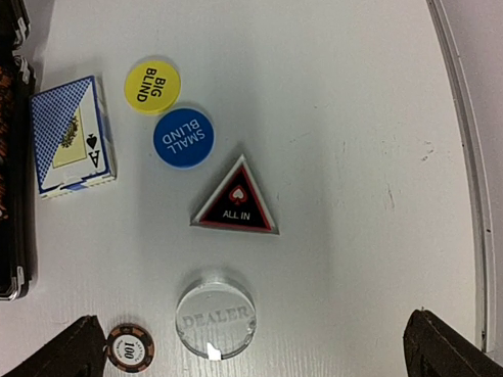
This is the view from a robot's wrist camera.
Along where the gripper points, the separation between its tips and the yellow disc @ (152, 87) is 23 cm.
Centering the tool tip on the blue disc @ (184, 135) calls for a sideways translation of 6 cm to the left.
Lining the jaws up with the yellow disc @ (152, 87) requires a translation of 9 cm to the left and 2 cm up.
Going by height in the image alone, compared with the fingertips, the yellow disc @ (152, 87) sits higher.
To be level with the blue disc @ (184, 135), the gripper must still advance 20 cm.
